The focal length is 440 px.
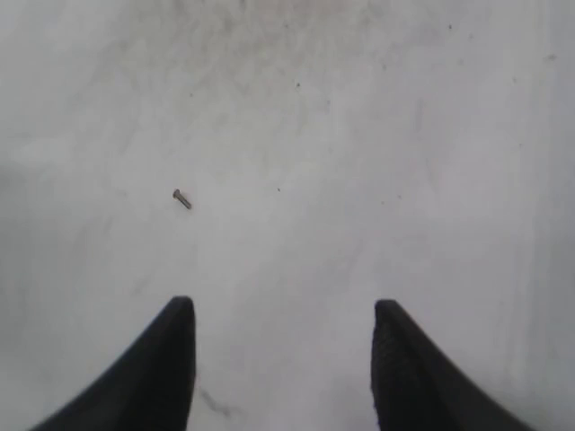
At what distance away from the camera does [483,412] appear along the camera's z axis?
3.20 inches

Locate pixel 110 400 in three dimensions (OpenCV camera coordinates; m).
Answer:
(-0.032, 0.036, 0.080)

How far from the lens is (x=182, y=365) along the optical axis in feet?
0.356

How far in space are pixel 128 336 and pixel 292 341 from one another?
8.7 cm

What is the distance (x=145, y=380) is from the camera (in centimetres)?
8.6

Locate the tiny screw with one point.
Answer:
(181, 198)

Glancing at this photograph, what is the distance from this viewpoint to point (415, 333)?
0.103 m

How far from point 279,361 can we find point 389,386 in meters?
0.111

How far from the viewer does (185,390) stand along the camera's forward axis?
112 millimetres

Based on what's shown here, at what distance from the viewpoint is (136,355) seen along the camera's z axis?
0.307ft

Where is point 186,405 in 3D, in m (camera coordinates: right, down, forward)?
(-0.026, 0.052, 0.114)

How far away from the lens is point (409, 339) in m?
0.102

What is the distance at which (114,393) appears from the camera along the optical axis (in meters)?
0.082
